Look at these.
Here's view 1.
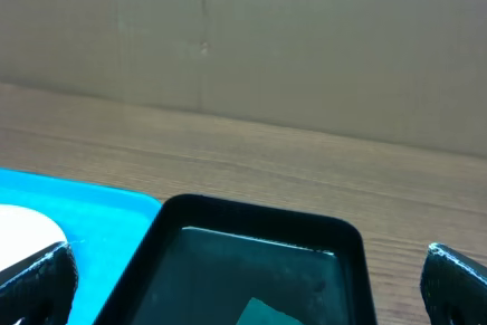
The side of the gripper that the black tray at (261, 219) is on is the right.
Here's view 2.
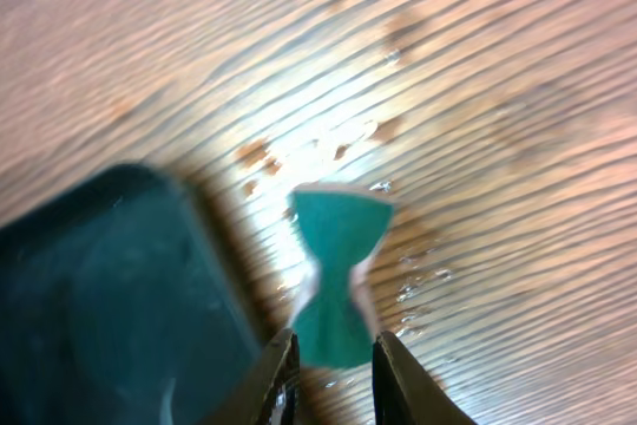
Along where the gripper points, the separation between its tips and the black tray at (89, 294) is 11.3 cm.
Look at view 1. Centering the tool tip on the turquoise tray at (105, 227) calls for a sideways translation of 14.4 cm to the left.
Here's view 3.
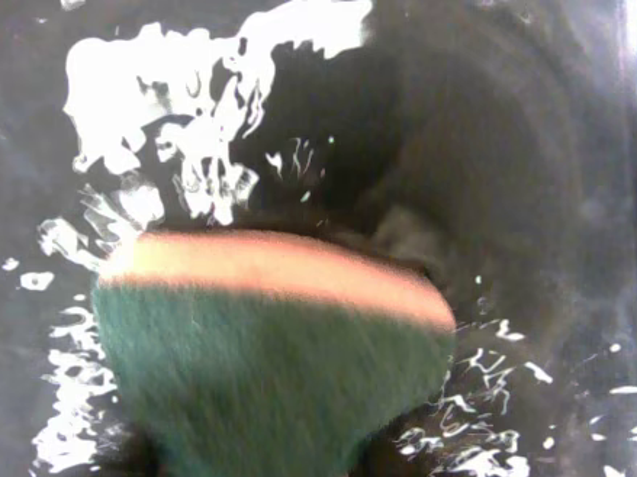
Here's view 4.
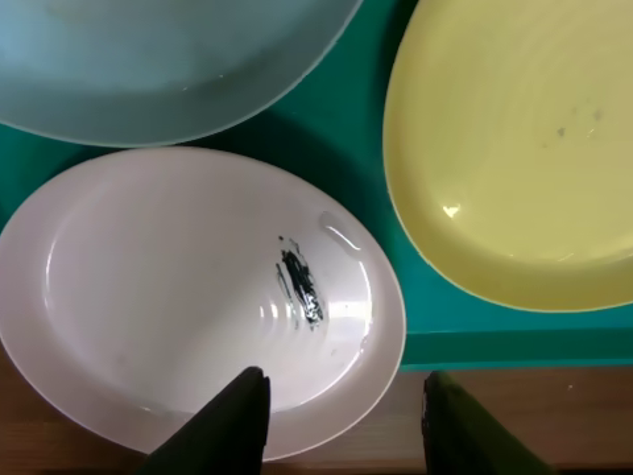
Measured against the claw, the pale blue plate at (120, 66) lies left.
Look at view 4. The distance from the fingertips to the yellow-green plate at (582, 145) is 14.7 cm.
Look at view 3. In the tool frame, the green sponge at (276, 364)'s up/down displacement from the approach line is 2.3 cm up.
